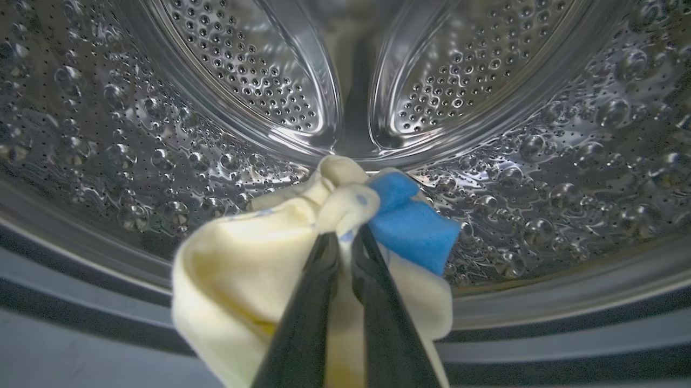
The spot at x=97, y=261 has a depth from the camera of 15.6 cm.
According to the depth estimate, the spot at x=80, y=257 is 15.0 cm from the camera.
